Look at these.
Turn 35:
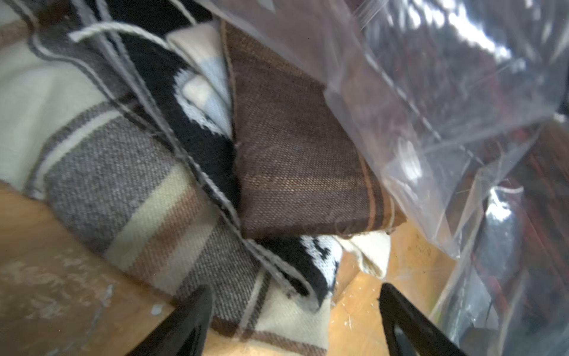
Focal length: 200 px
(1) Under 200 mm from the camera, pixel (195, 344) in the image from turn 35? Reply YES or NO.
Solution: YES
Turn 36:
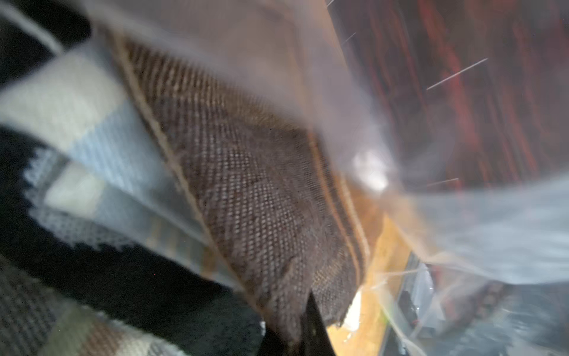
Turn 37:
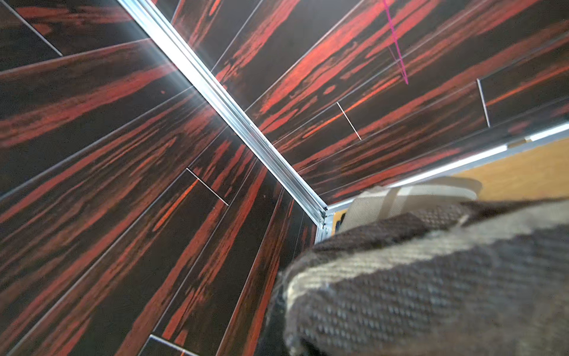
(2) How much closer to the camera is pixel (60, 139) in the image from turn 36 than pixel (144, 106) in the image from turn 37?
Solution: 304 mm
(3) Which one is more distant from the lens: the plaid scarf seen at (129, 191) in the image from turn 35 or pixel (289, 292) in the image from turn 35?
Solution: pixel (289, 292) in the image from turn 35
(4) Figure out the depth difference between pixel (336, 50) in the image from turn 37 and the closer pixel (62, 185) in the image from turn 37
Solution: approximately 108 mm
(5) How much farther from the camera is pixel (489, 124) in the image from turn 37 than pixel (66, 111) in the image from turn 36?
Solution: 314 mm
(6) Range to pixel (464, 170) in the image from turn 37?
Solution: approximately 416 mm
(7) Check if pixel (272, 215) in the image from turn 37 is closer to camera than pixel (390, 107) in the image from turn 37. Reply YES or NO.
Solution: NO
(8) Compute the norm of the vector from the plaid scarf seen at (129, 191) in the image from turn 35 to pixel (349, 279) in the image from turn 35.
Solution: approximately 240 mm
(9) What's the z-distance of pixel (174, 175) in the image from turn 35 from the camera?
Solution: approximately 129 mm
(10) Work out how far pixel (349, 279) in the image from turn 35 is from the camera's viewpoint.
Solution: approximately 248 mm
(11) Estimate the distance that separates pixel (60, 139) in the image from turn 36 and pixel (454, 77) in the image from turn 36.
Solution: approximately 635 mm
